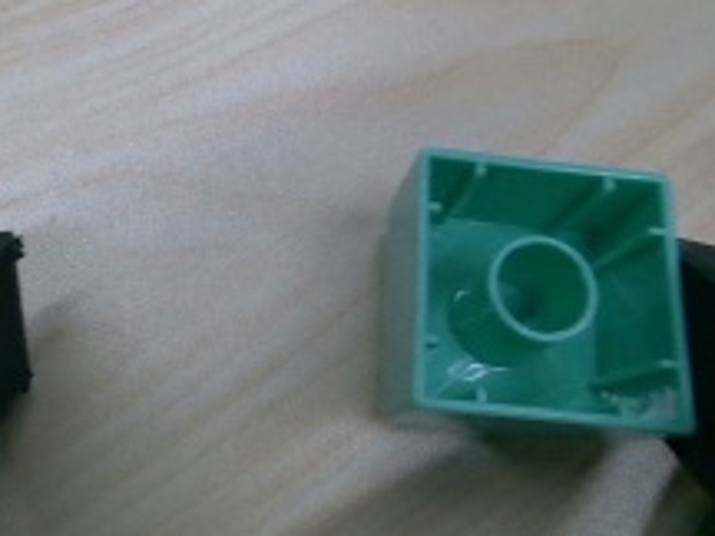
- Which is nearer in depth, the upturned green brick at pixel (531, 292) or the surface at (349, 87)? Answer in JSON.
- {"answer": "upturned green brick at pixel (531, 292)"}
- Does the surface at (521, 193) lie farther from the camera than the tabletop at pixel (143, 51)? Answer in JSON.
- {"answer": false}
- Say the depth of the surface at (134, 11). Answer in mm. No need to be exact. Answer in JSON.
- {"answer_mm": 116}
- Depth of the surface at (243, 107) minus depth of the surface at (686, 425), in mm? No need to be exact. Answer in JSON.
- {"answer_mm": 34}
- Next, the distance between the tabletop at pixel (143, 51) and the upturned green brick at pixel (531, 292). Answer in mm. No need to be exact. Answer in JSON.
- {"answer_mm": 72}
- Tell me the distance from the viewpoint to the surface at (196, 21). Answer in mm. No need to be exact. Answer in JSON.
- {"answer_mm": 117}
